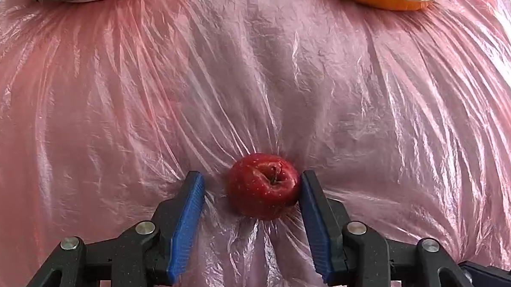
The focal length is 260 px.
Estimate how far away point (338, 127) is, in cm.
13.1
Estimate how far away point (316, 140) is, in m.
0.128
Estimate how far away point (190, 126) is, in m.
0.126
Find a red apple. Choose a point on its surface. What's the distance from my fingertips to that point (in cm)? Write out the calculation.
Where the fingertips would meet: pixel (248, 178), depth ≈ 13.1 cm
Red apple: pixel (262, 181), depth ≈ 10.3 cm
Forward = object depth - fingertip depth = 10.3 - 13.1 = -2.8 cm
Right of the fingertips ≈ 0.6 cm
Down from the fingertips ≈ -0.6 cm
Total distance = sqrt(forward^2 + right^2 + down^2) = sqrt((-2.8)^2 + 0.6^2 + (-0.6)^2) = 2.9 cm
